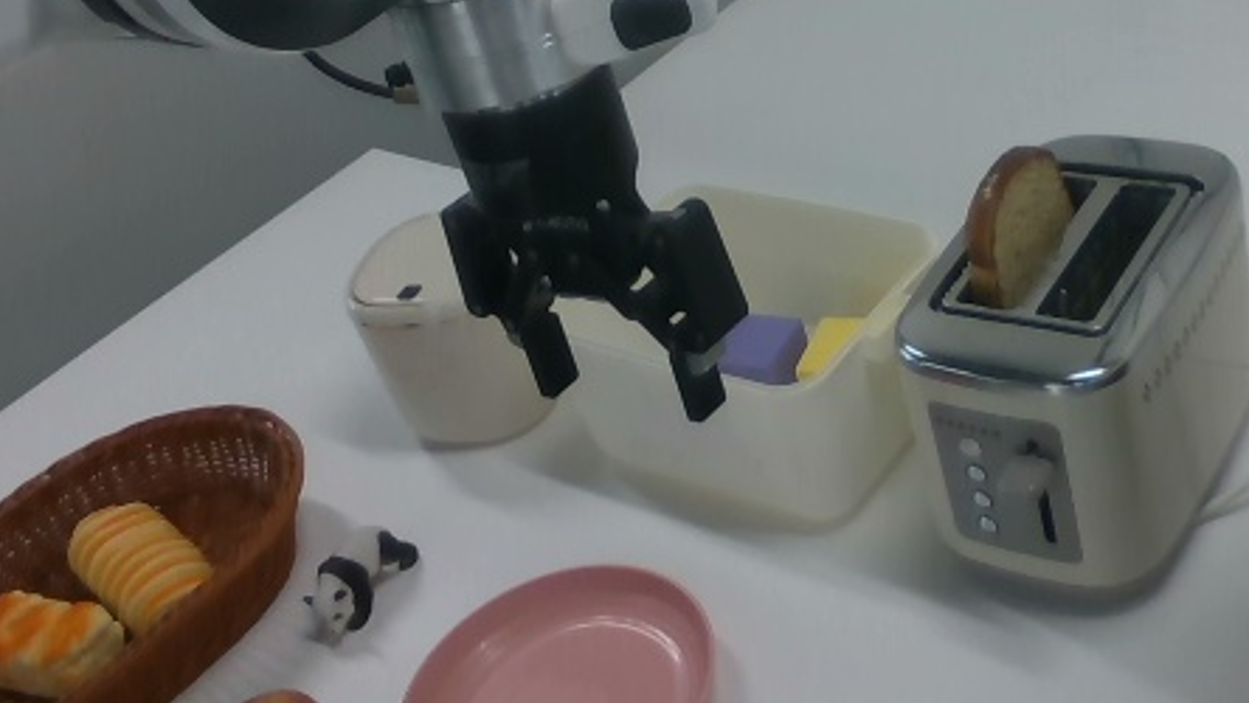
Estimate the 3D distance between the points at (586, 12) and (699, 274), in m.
0.119
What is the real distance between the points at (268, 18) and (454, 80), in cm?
10.1
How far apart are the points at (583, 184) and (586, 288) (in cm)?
6.3
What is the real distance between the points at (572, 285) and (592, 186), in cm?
6.4
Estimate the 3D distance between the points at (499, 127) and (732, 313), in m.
0.128
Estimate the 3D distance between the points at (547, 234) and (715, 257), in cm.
8.0
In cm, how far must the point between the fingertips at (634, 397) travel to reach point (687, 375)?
5.6
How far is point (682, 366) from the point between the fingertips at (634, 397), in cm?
5.9
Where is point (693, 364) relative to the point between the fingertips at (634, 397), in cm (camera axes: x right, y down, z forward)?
3.1, -1.9, -4.8
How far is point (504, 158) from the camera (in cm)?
70.3
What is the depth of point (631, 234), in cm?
72.7
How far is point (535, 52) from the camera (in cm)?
68.0
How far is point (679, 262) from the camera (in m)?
0.712
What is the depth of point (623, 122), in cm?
73.0
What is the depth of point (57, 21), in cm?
66.0
